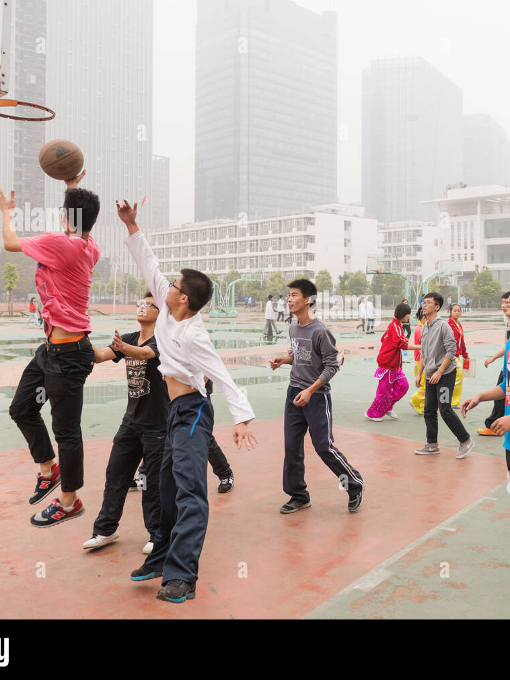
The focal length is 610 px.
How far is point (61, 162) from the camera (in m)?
4.301
